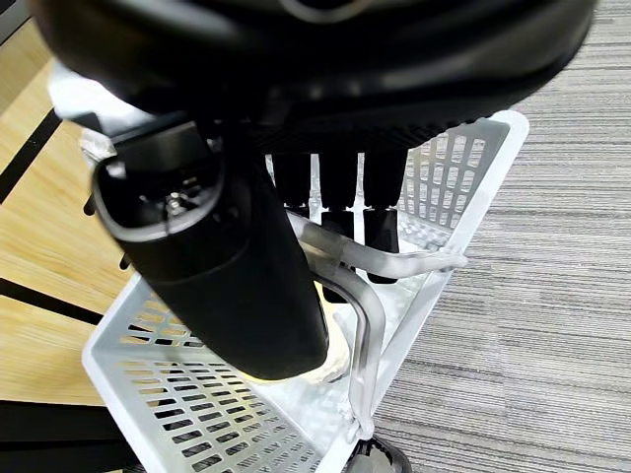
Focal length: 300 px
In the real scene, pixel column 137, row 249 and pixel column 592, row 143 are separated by 100.6 cm, point to point.
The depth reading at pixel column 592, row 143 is 72.0 cm.
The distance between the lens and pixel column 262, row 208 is 6.0 cm.
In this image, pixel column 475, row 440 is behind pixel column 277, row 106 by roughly 44.1 cm.
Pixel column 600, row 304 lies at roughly 54.5 cm from the camera.
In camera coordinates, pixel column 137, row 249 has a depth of 5.3 cm.
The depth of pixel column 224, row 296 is 6.3 cm.
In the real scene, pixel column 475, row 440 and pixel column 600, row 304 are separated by 34.3 cm, point to point.
